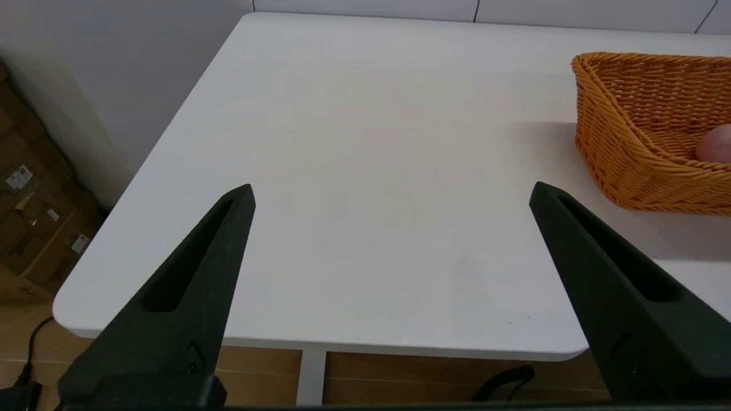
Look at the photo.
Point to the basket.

column 628, row 154

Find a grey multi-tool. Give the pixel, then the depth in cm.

not found

